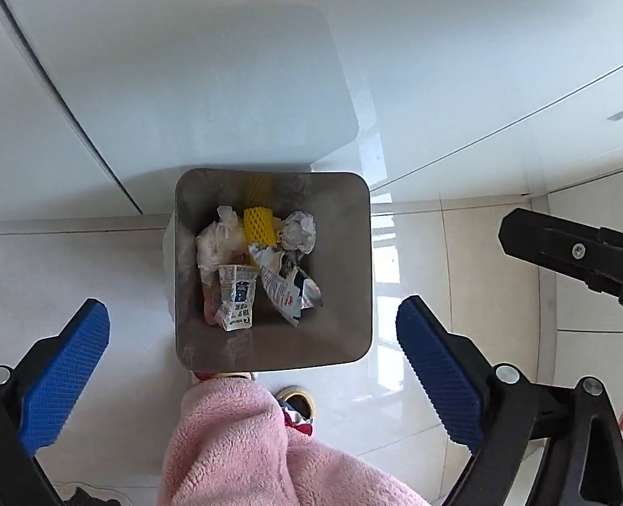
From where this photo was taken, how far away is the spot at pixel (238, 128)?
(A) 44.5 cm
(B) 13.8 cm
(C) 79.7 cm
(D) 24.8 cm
D
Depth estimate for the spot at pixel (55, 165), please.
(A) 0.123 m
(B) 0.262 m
B
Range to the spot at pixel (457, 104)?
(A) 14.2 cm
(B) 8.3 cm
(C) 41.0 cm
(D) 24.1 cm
D
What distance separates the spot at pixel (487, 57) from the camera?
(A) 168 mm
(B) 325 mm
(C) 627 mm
A
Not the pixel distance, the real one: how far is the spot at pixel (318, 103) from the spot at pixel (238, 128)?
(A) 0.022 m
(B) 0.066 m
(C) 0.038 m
B
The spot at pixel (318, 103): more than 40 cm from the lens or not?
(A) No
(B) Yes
A
